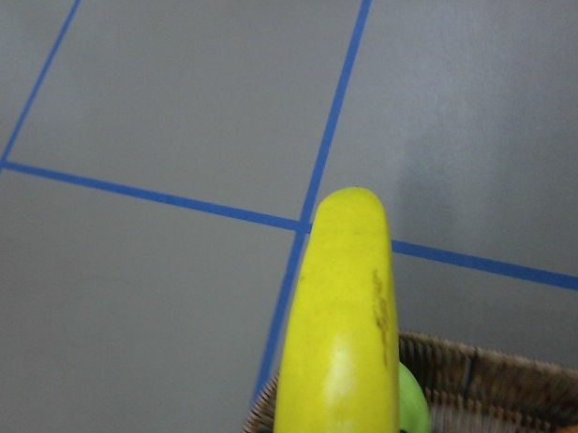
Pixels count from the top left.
I'd like the distance from the camera to the banana at x=338, y=324. No need to be exact. Write numbers in words. Answer: Fourteen centimetres
I'm trying to figure out if point x=158, y=160 or the basket at x=489, y=393 is closer to the camera. Which? Answer: The basket at x=489, y=393
Find the distance between point x=41, y=10 and the camera. No need to be exact. Write numbers in words. Answer: Fifty-nine centimetres
How far apart are the basket at x=489, y=393 and the banana at x=338, y=324 in real space, point to point? No need to be exact. Write numbers in words. Answer: Twenty-one centimetres
What's the distance from my viewpoint to point x=235, y=243? No need to be exact. Write numbers in words. Answer: Forty centimetres
Tell me the distance between point x=88, y=356 and point x=235, y=243. No need to be exact. Write numbers in words. Answer: Eighteen centimetres
distance point x=264, y=225 and point x=41, y=10
No need to be exact. Write numbers in words. Answer: Forty-seven centimetres
Estimate how far point x=463, y=18 lies from point x=158, y=160 in the physical scene. No need to be exact. Write numbers in words. Answer: Thirty-three centimetres
